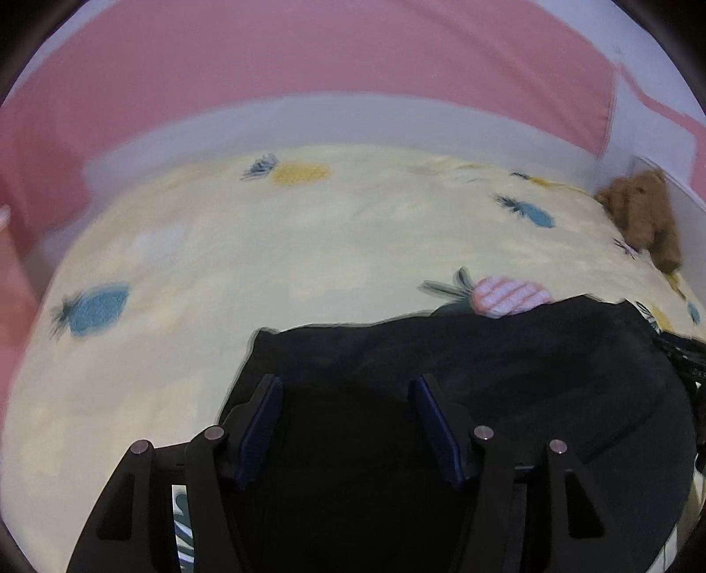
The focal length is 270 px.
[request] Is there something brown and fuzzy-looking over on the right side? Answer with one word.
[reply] Yes
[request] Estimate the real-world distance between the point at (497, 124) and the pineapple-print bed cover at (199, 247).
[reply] 744 mm
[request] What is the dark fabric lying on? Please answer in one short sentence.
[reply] It is lying on a pale cream sheet with a fruit print.
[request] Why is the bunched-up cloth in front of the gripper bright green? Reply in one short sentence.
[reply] The cloth in front of the gripper is actually black, not bright green.
